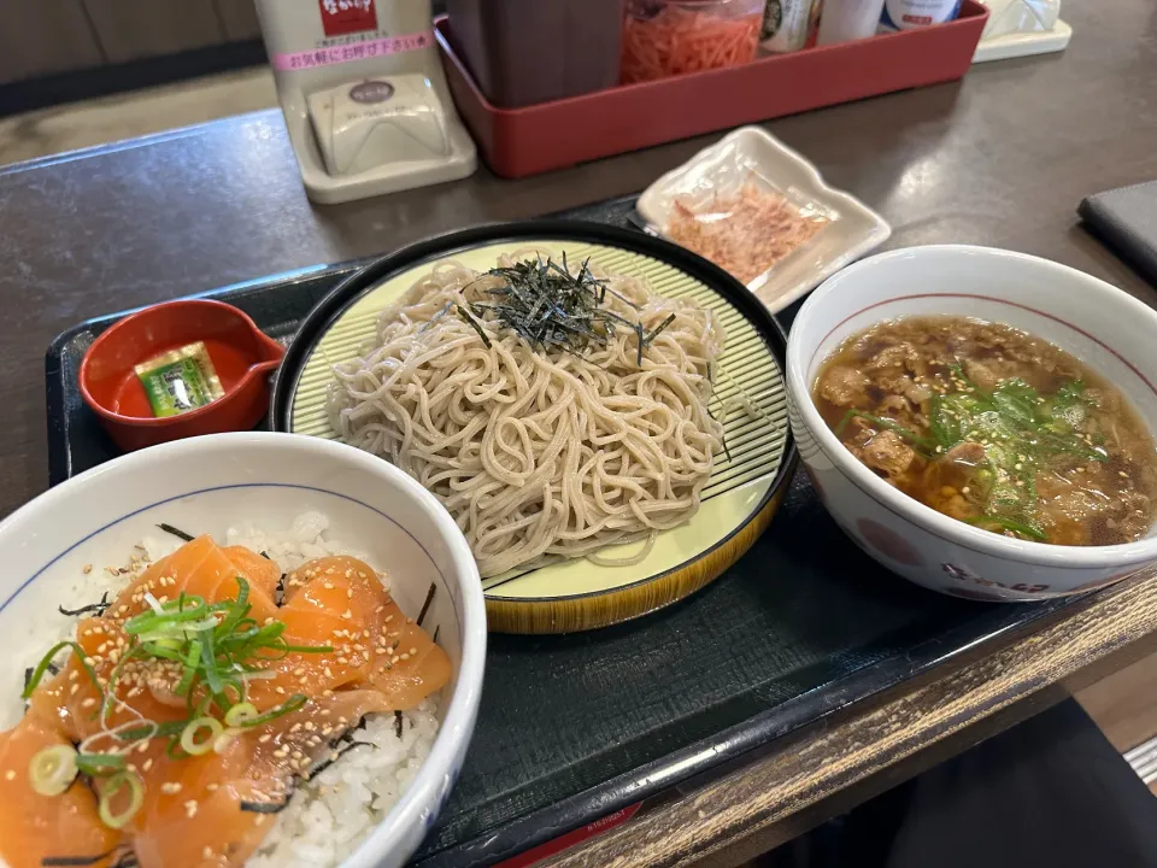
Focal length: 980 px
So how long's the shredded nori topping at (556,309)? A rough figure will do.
Around 10 centimetres long.

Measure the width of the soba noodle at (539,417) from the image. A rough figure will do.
That'd be about 16 centimetres.

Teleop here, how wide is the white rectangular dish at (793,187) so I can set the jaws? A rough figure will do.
Maybe 8 centimetres.

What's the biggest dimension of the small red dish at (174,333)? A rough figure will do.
Probably 9 centimetres.

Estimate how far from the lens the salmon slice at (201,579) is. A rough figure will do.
31 centimetres, roughly.

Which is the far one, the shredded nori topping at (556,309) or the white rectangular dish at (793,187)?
That's the white rectangular dish.

